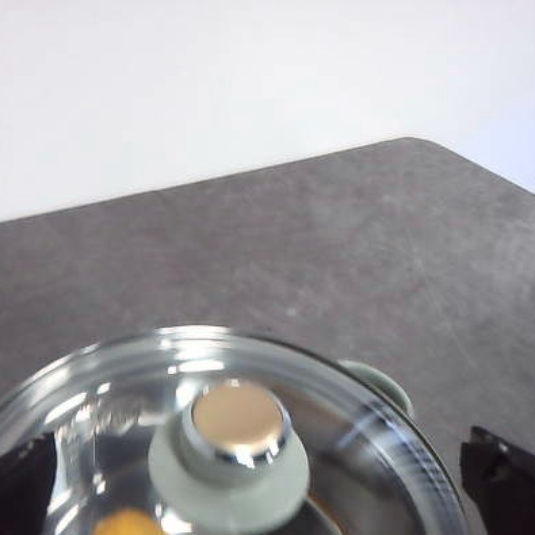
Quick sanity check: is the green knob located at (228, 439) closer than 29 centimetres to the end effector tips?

yes

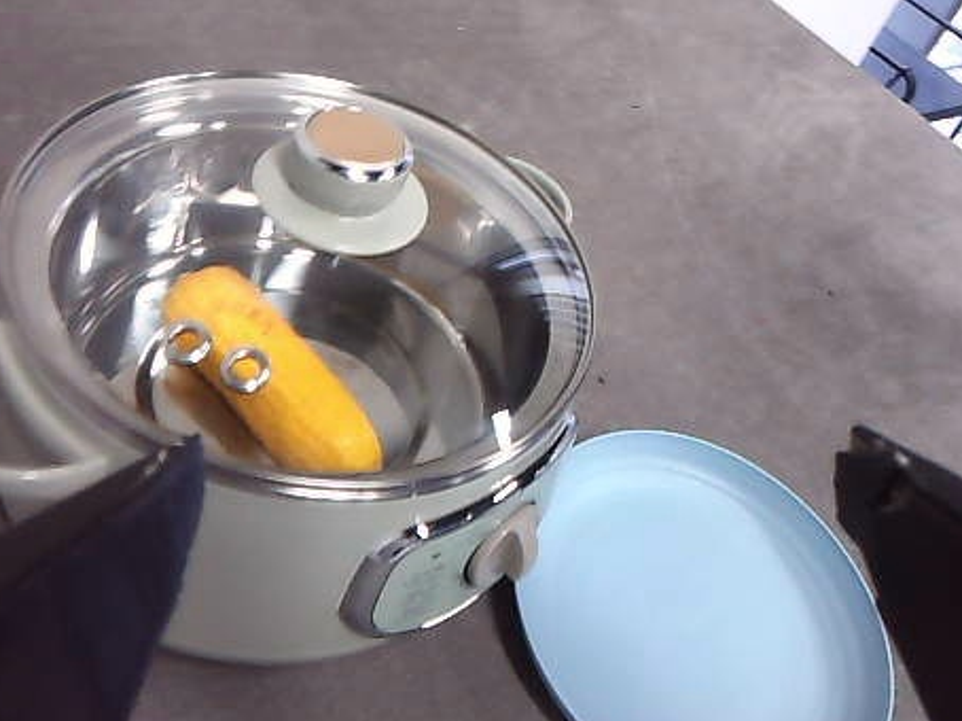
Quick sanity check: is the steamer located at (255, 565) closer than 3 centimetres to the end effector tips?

no

